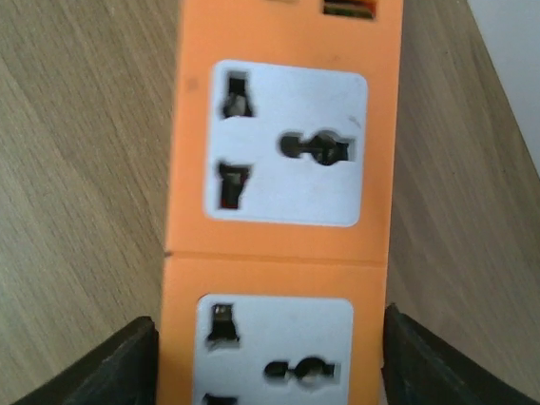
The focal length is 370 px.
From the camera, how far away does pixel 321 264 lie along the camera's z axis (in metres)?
0.08

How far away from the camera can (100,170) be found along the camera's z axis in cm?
10.3

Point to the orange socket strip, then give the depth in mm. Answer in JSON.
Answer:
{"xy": [279, 225], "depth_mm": 82}

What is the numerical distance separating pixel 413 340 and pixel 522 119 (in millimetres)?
101

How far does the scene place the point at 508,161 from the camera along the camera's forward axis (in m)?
0.14

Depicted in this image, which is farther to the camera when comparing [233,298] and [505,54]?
[505,54]

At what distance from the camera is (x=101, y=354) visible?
0.07 meters

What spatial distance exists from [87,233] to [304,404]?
7.1 cm

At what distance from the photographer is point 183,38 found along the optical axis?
3.04 inches

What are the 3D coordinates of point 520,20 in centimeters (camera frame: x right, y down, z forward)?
(8.0, -5.8, 11.8)

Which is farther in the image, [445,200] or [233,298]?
[445,200]

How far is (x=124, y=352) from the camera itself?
0.243 ft

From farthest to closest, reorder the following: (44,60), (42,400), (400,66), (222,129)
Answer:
(400,66) > (44,60) > (222,129) > (42,400)

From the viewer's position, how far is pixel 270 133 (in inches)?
3.17

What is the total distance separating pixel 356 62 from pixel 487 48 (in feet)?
0.26

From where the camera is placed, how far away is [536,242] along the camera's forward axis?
138 mm

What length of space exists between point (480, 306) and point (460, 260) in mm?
19

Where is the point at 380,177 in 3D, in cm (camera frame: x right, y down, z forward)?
(2.6, -0.6, 8.7)
